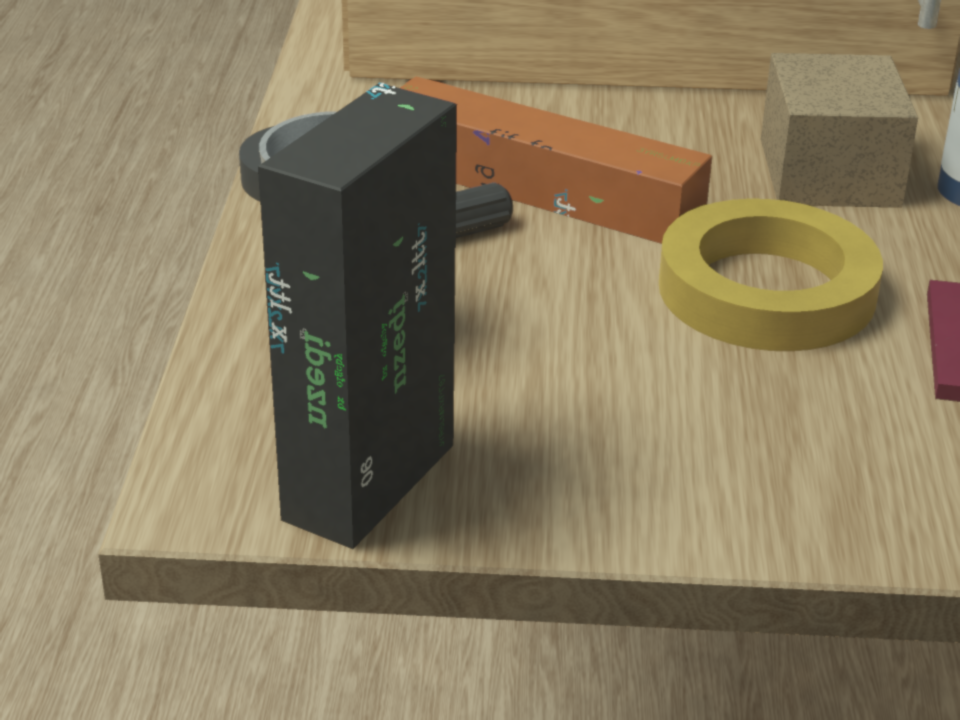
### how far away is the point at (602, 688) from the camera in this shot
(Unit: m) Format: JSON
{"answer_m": 1.589}

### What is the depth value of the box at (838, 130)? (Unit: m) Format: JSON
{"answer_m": 0.951}

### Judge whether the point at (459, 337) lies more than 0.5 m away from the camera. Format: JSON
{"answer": true}

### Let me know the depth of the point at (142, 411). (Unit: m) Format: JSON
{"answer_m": 1.936}

